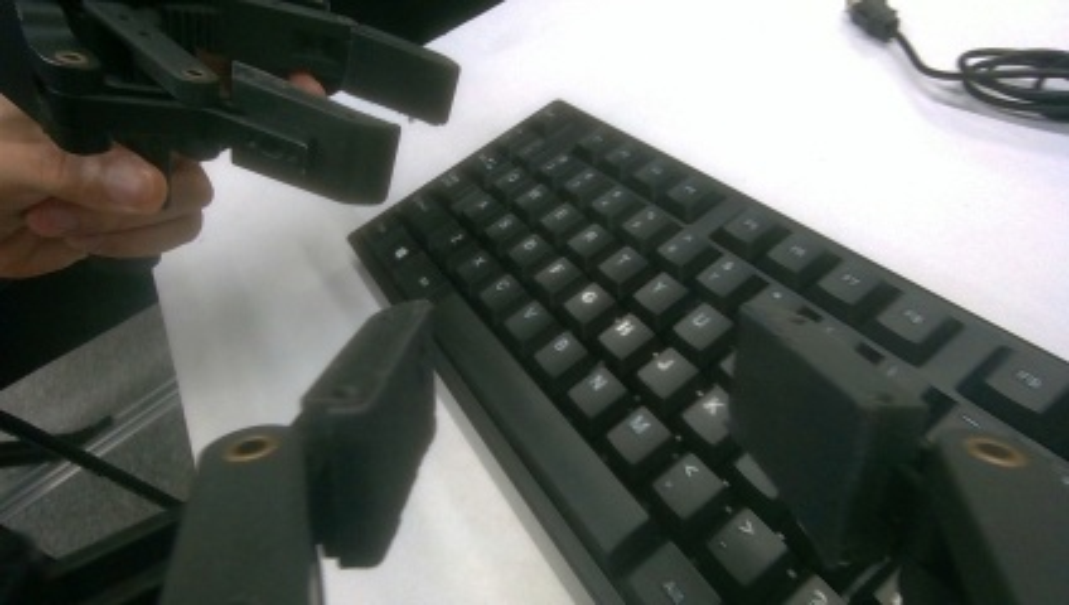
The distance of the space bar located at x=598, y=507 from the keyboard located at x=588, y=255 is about 9.1 centimetres.
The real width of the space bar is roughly 1.6 centimetres.
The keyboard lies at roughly 20.0 centimetres from the camera.
